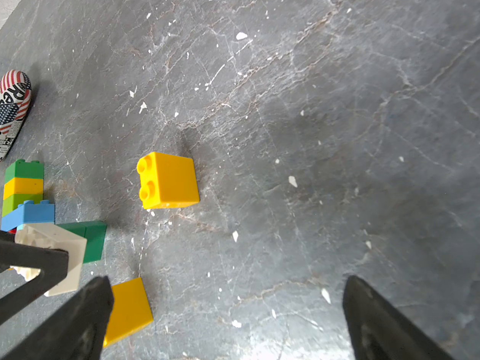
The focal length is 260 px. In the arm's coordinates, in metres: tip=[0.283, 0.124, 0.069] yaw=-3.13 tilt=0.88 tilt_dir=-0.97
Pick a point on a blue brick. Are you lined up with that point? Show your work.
Blue brick: at (32, 212)
Spot straight below the gripper: (291, 261)
Offset right in the picture ~ -0.287 m
Offset up in the picture ~ 0.020 m
Picture right, in the arm's axes = (cos(yaw), sin(yaw)) = (cos(-3.13), sin(-3.13)) = (-1.000, -0.012)
Picture up, in the arm's axes = (-sin(yaw), cos(yaw)) = (0.012, -1.000)
Move = offset right * picture right + offset up * picture up = -0.287 * (-1.000, -0.012) + 0.020 * (0.012, -1.000) = (0.287, -0.017) m
Goal = tip + move = (0.283, 0.124) + (0.287, -0.017) = (0.570, 0.107) m
Distance to move = sqrt(0.287**2 + (-0.017)**2) = 0.288 m
Lined up (within 0.02 m)? 0.288 >= 0.02, so no
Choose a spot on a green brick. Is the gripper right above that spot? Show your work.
Green brick: at (24, 169)
Spot straight below the gripper: (291, 261)
Offset right in the picture ~ -0.330 m
Offset up in the picture ~ 0.068 m
Picture right, in the arm's axes = (cos(yaw), sin(yaw)) = (cos(-3.13), sin(-3.13)) = (-1.000, -0.012)
Picture up, in the arm's axes = (-sin(yaw), cos(yaw)) = (0.012, -1.000)
Move = offset right * picture right + offset up * picture up = -0.330 * (-1.000, -0.012) + 0.068 * (0.012, -1.000) = (0.331, -0.064) m
Goal = tip + move = (0.283, 0.124) + (0.331, -0.064) = (0.614, 0.060) m
Distance to move = sqrt(0.331**2 + (-0.064)**2) = 0.337 m
Lined up (within 0.02 m)? 0.337 >= 0.02, so no
